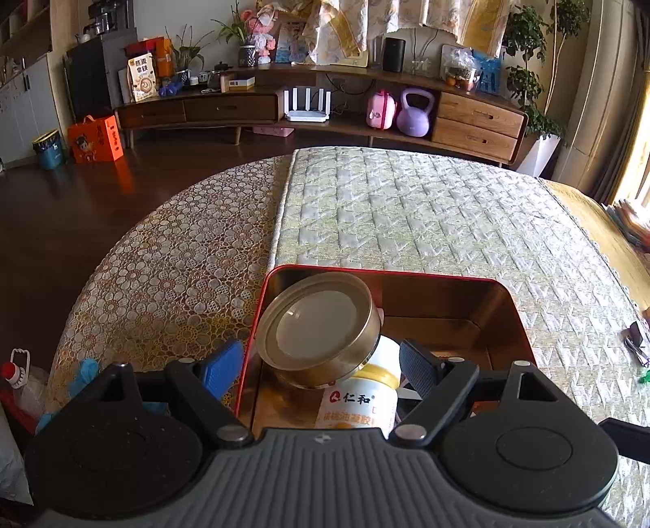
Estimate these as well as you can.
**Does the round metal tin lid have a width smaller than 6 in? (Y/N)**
Y.

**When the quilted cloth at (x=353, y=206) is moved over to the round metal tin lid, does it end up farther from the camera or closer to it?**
Closer.

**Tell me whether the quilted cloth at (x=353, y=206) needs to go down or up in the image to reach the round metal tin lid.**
Down.

